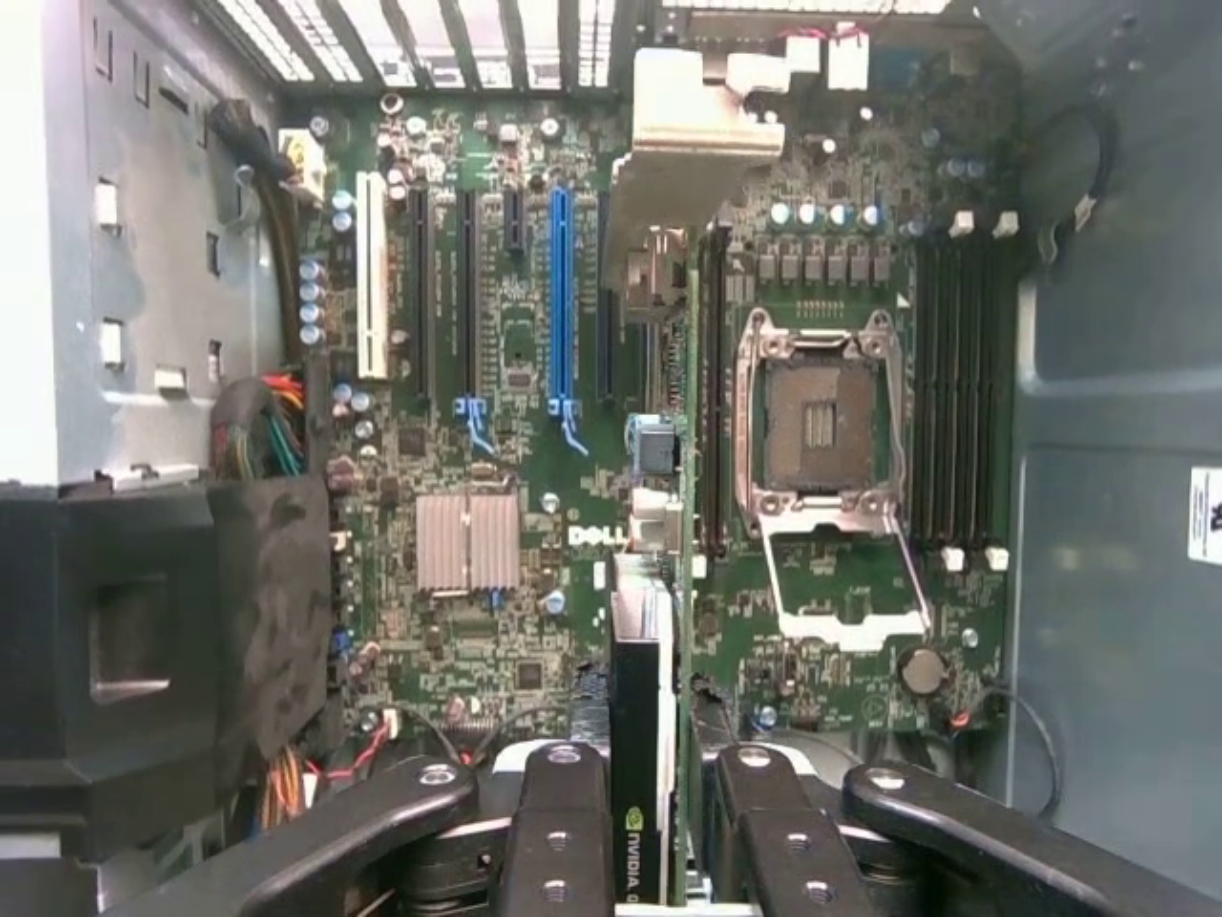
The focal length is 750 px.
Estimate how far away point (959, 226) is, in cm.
32.0
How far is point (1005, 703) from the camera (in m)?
0.347
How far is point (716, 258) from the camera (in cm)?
33.1
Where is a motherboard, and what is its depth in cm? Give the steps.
Position in the image: (503, 419)
Endpoints: (335, 391), (1009, 391)
Size in the image = 1009 − 335 = 674 px
True size ≈ 30.3 cm
Distance from the camera = focal length × true size / size in the image = 750 × 30.3 / 674 = 33.7 cm
